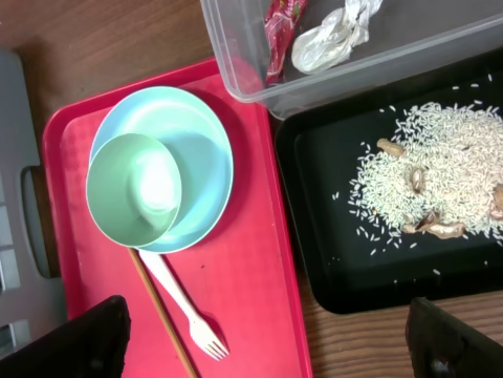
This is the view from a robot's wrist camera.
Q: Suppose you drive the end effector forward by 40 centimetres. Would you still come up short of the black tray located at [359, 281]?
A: no
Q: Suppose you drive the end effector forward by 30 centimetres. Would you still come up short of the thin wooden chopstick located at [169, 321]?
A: no
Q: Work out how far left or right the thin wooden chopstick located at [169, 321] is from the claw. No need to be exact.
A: left by 12 centimetres
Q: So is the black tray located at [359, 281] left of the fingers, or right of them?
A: right
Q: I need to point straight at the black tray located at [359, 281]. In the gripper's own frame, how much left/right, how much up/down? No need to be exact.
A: right by 9 centimetres, down by 15 centimetres
